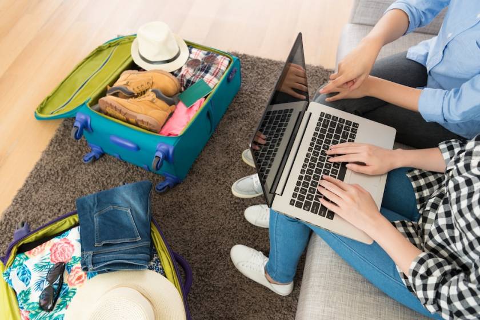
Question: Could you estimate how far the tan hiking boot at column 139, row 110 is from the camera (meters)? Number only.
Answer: 1.69

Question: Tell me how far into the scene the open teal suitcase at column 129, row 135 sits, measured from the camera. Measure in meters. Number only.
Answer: 1.69

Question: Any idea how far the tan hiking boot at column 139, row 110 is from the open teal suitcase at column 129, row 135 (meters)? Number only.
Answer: 0.09

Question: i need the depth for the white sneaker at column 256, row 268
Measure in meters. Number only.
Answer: 1.63

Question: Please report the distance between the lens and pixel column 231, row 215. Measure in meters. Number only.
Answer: 1.78

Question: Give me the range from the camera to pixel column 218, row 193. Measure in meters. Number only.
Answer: 1.82

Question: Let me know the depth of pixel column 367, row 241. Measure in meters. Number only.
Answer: 1.28

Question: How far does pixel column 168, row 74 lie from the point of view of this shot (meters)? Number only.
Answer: 1.79

